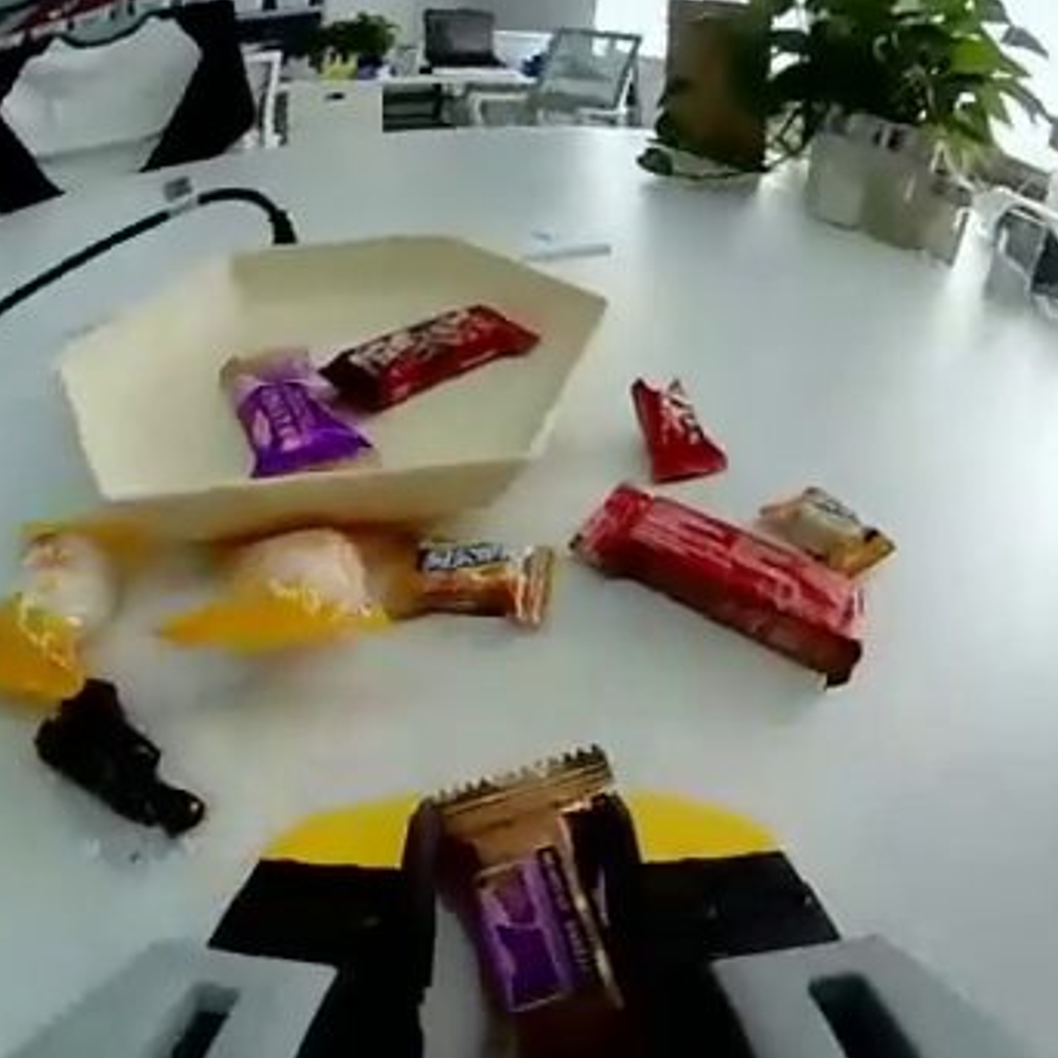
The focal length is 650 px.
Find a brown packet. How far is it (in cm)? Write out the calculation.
Position in the image: (461, 578)
Endpoints: (401, 575), (552, 586)
Size in the image = sqrt((552 - 401)^2 + (586 - 575)^2) = 151 px
Actual size: about 3.9 cm
Distance from the camera = focal length * actual size / size in the image = 650 * 3.9 / 151 = 16.8 cm
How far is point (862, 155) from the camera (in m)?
0.522
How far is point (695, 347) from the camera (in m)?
0.298
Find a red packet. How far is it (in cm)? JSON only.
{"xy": [686, 454], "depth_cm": 21.7}
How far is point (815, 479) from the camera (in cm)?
22.1
